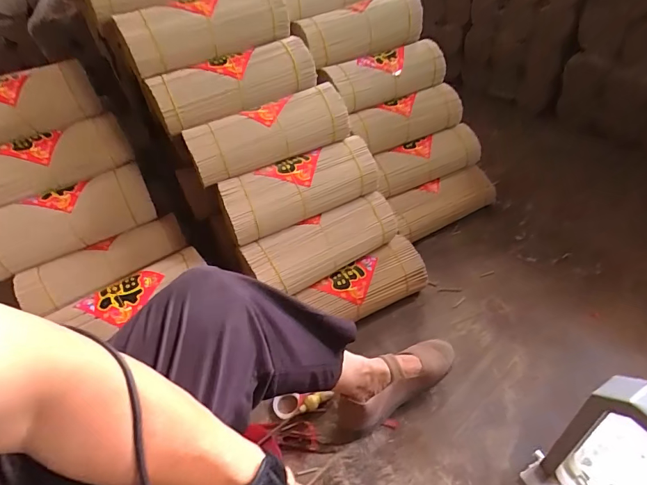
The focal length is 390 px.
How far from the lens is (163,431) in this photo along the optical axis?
0.27 meters

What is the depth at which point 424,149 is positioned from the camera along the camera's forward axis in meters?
1.02

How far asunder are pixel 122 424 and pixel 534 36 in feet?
5.78

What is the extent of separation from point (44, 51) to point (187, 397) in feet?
7.01

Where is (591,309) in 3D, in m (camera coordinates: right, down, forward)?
(0.536, 0.134, 0.771)

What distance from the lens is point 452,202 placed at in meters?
1.00

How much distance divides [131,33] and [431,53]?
735 millimetres

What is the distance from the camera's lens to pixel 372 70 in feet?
3.24

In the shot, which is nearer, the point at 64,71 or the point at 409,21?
the point at 64,71

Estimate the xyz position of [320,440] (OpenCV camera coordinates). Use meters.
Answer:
(-0.005, 0.341, 0.665)

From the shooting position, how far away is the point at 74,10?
64.16 inches

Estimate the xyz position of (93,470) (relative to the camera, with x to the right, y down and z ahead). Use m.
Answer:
(-0.151, 0.150, 0.253)

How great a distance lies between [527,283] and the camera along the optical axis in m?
0.86

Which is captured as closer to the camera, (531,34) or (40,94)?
(40,94)

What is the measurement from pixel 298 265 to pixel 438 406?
0.36 meters

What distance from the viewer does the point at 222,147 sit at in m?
0.72

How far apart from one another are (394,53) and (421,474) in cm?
95.6

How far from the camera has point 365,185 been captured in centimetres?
80.4

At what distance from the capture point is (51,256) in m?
0.77

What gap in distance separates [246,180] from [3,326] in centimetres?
54.1

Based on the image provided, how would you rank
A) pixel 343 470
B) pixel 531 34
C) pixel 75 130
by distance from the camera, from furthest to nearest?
pixel 531 34, pixel 75 130, pixel 343 470

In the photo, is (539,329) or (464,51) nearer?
(539,329)

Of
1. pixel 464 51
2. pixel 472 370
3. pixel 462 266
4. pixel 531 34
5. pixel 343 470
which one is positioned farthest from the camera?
pixel 464 51
